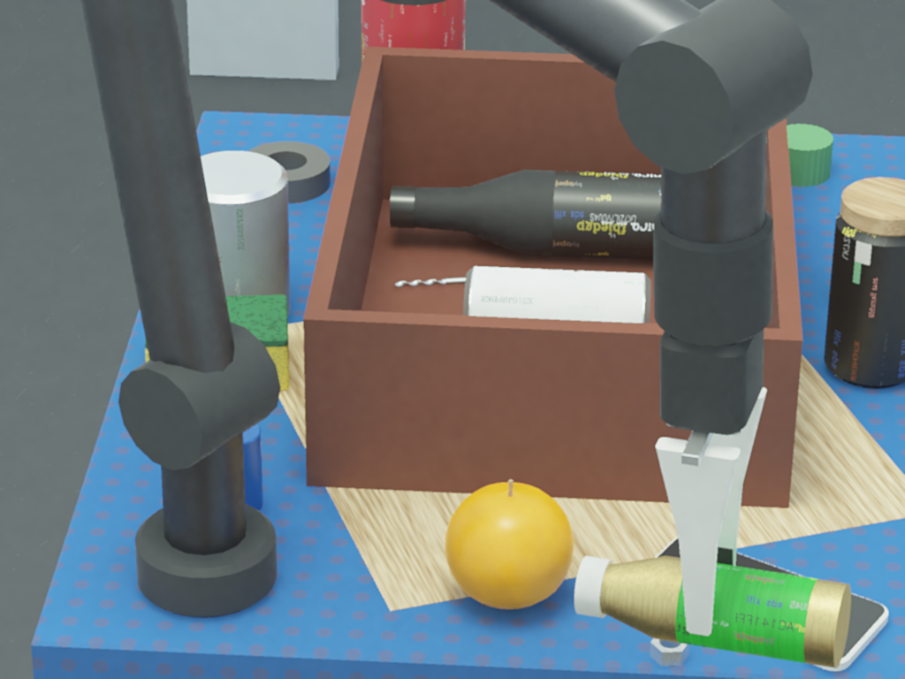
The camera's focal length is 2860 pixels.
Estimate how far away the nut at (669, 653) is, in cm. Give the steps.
Real size ≈ 2.1 cm
Edges: (651, 651), (687, 656)
Size in pixels = √((687 - 651)² + (656 - 651)²) = 36 px
Distance = focal length × real size / size in pixels = 2860 × 2.1 / 36 = 166.8 cm
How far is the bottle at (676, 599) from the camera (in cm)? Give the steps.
Real size ≈ 13.8 cm
Edges: (576, 583), (848, 627)
Size in pixels = √((848 - 576)² + (627 - 583)²) = 276 px
Distance = focal length × real size / size in pixels = 2860 × 13.8 / 276 = 143.0 cm
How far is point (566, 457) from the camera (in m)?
1.759
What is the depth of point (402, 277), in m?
2.012
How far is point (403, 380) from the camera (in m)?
1.740
